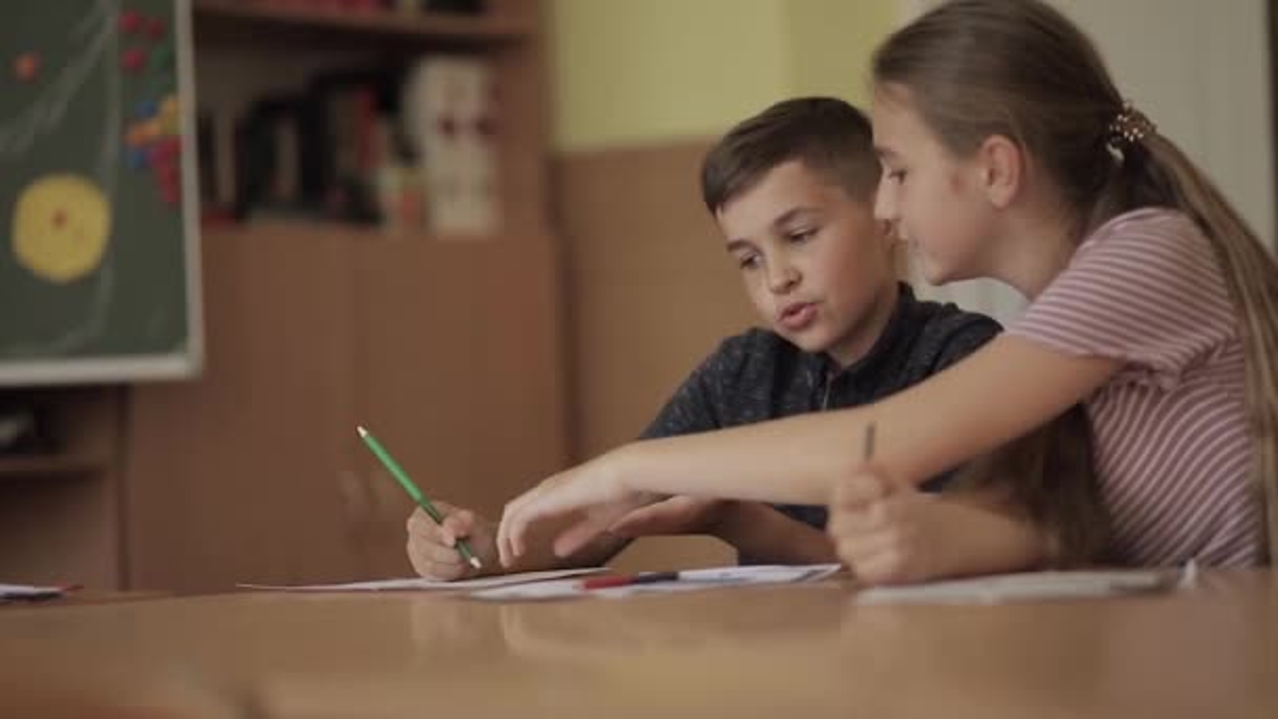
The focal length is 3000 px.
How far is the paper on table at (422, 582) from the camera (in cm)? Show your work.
Opposite edges: (241, 589), (600, 572)
Physical size ≈ 28.8 cm
Size in the image = √((600 - 241)² + (589 - 572)²) = 359 px
Distance from the camera = focal length · physical size / size in the image = 3000 · 28.8 / 359 = 240.7 cm
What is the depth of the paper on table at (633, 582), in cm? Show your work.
Opposite edges: (470, 596), (840, 570)
Physical size ≈ 27.0 cm
Size in the image = √((840 - 470)² + (596 - 570)²) = 371 px
Distance from the camera = focal length · physical size / size in the image = 3000 · 27.0 / 371 = 218.3 cm
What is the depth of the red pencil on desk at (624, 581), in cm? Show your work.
Opposite edges: (581, 584), (678, 576)
Physical size ≈ 7.2 cm
Size in the image = √((678 - 581)² + (584 - 576)²) = 97 px
Distance from the camera = focal length · physical size / size in the image = 3000 · 7.2 / 97 = 222.7 cm
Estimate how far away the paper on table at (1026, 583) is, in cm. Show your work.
Opposite edges: (855, 596), (1197, 577)
Physical size ≈ 22.2 cm
Size in the image = √((1197 - 855)² + (596 - 577)²) = 343 px
Distance from the camera = focal length · physical size / size in the image = 3000 · 22.2 / 343 = 194.2 cm
